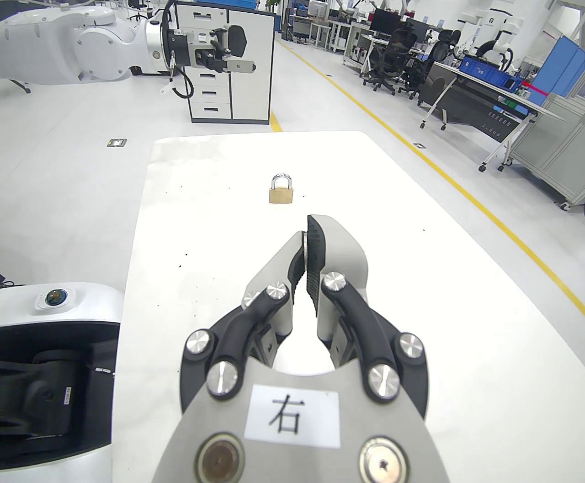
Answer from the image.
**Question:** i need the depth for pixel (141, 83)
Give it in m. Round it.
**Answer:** ~2.76 m

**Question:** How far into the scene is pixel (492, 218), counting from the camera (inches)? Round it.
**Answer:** ~67 in

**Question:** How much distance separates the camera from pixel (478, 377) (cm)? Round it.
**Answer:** ~25 cm

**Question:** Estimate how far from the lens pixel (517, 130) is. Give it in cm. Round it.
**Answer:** ~193 cm

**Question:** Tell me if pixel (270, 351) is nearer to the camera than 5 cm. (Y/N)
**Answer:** N

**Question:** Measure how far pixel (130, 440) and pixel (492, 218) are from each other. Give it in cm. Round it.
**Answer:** ~233 cm

